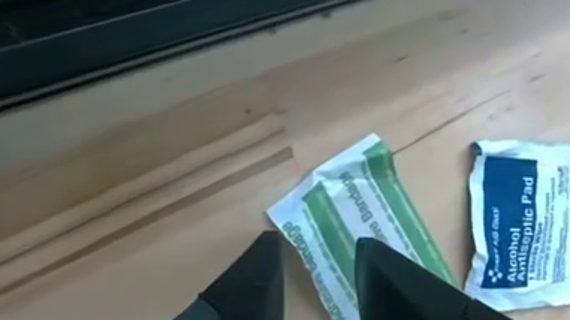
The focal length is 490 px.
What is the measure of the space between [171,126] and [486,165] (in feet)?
0.27

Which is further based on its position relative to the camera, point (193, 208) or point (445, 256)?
point (445, 256)

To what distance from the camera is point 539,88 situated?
0.13 metres

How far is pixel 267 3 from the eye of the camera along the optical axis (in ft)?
0.33

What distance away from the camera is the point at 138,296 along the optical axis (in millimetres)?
91

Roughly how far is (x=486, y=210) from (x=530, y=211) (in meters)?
0.02

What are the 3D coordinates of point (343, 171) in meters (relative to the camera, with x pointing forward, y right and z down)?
(0.108, 0.013, 0.003)

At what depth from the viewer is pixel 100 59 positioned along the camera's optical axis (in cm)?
8.7

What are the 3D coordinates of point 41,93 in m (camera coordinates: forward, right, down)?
(0.083, -0.042, -0.011)

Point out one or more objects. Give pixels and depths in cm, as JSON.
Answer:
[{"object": "counter", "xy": [99, 190], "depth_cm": 8.7}]

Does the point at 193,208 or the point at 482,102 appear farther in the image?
the point at 482,102

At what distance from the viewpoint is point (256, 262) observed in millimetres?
88

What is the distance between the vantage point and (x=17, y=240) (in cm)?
8.2

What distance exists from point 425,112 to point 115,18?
0.07m

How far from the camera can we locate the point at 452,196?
0.400ft

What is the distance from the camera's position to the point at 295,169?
10.4cm

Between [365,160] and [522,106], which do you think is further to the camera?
[522,106]

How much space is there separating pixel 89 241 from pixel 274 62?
50 millimetres
